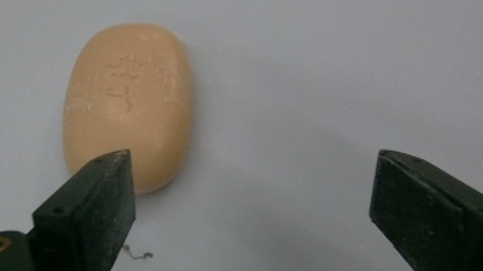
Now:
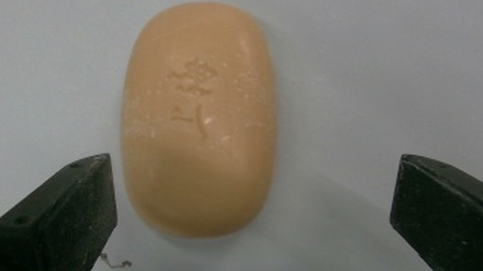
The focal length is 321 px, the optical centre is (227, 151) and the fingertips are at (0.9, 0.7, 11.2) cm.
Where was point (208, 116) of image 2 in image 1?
[134, 93]
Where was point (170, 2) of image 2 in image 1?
[111, 23]
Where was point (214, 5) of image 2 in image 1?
[145, 23]
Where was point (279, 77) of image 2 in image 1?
[199, 81]
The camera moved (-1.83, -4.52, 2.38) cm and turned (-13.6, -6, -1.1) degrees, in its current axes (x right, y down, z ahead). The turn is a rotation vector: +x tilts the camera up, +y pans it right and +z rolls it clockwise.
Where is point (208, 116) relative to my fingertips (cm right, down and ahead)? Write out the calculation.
Same point in image 1: (134, 93)
Lens distortion: small
With the camera's turn undone = (134, 93) rotated by (13.6, 6, 1.1) degrees = (166, 10)
Parallax in y = 10 - 116 = -106 px
Pixels from centre = 10 - 151 = -141 px
Depth = (focal length * move down - pixels from centre * move ahead) / parallax = (321 * (-4.52) - (-141) * 2.38) / (-106) = (-1450.92 - (-335.58)) / (-106) = -1115.34 / (-106) = 10.5 cm
Right of the camera = (x - centre x) * depth / focal length = (208 - 227) * 10.5 / 321 = -0.6 cm
Down from the camera = (y - centre y) * depth / focal length = (116 - 151) * 10.5 / 321 = -1.1 cm
From the fingertips = (right, down, depth) - fingertips = (-0.6, -1.1, 10.5) - (0.9, 0.7, 11.2) = (-1.5, -1.8, -0.7) cm
Would the fingertips close on that exact spot? no
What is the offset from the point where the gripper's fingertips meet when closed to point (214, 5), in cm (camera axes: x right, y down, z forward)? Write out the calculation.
Same point in image 1: (145, 23)
Lens distortion: small
With the camera's turn undone = (145, 23) rotated by (13.6, 6, 1.1) degrees = (175, -74)
Parallax in y = -74 - 5 = -79 px
Pixels from centre = -74 - 151 = -225 px
Depth = (focal length * move down - pixels from centre * move ahead) / parallax = (321 * (-4.52) - (-225) * 2.38) / (-79) = (-1450.92 - (-535.5)) / (-79) = -915.42 / (-79) = 11.6 cm
Right of the camera = (x - centre x) * depth / focal length = (214 - 227) * 11.6 / 321 = -0.5 cm
Down from the camera = (y - centre y) * depth / focal length = (5 - 151) * 11.6 / 321 = -5.3 cm
From the fingertips = (right, down, depth) - fingertips = (-0.5, -5.3, 11.6) - (0.9, 0.7, 11.2) = (-1.4, -6.0, 0.4) cm
Would the fingertips close on that exact spot? no
